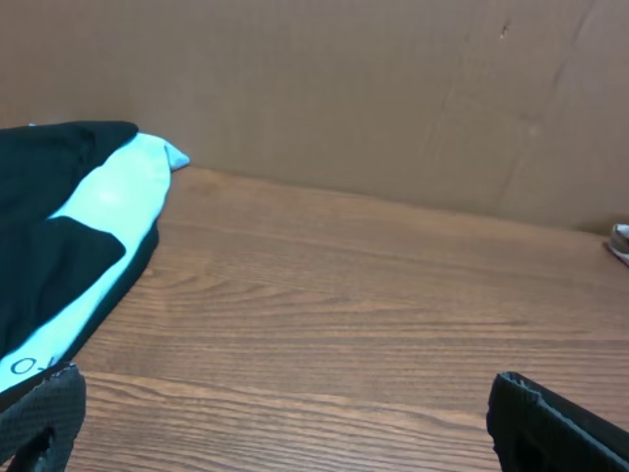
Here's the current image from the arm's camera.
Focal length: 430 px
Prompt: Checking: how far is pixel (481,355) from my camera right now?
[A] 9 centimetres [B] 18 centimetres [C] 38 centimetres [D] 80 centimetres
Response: C

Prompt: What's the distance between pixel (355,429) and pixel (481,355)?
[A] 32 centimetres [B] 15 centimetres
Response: B

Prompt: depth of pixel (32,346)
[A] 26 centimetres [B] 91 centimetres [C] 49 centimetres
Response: A

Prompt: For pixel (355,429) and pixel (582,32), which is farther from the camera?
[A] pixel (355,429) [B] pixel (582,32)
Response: B

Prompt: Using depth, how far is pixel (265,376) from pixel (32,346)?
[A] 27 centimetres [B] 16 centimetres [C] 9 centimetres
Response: B

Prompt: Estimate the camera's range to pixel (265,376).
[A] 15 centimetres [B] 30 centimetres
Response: B

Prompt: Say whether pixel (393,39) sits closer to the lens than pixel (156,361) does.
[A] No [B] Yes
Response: A

